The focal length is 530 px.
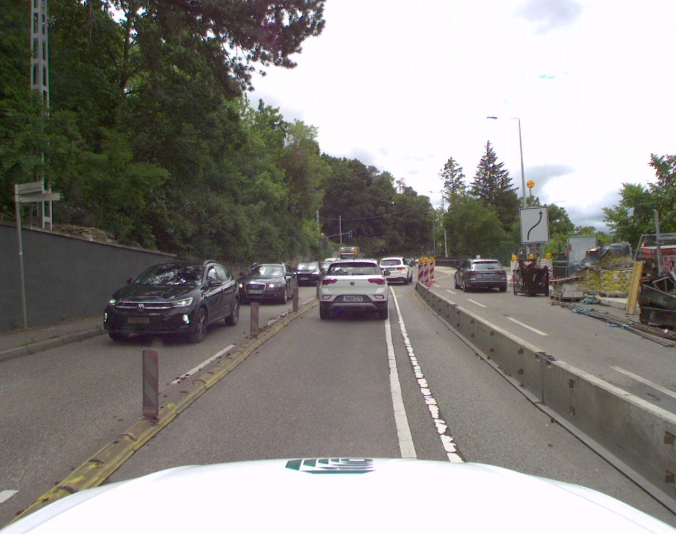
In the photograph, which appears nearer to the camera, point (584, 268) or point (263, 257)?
point (584, 268)

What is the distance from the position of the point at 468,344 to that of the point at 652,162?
16639 mm

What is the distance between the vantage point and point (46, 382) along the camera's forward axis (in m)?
6.58

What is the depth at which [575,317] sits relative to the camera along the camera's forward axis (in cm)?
1326

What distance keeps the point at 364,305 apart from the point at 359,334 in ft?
6.03

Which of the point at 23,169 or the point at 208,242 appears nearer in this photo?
the point at 23,169

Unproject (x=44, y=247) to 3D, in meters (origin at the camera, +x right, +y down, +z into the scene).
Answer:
(-6.49, -0.43, 11.52)

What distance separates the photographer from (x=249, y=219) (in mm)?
30507

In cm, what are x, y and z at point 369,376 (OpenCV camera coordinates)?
(39, 144, 719)

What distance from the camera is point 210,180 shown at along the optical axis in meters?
30.0

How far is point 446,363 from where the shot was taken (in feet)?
25.8

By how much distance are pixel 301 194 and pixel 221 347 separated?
42.2 m

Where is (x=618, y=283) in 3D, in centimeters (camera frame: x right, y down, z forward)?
(846, 50, 1653)

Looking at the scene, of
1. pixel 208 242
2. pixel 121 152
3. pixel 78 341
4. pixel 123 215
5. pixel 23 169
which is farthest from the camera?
pixel 208 242

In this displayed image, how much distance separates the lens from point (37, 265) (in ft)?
36.7

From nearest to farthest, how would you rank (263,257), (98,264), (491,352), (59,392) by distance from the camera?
(59,392), (491,352), (98,264), (263,257)

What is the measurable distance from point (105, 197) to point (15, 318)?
7.06 metres

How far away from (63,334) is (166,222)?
37.2ft

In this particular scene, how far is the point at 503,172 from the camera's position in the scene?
78682 mm

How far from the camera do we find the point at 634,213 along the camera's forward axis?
2227 cm

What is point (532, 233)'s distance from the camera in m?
24.7

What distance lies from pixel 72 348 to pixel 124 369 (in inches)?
94.3
